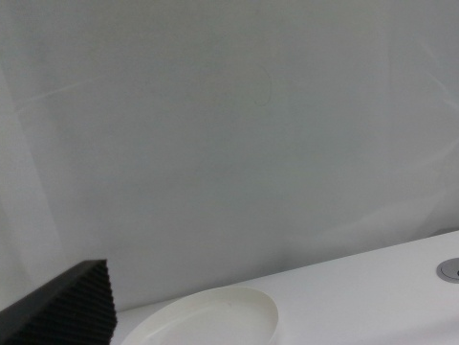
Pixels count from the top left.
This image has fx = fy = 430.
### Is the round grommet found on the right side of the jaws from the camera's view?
Yep.

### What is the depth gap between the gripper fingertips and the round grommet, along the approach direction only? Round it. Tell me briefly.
About 34 cm, forward only.

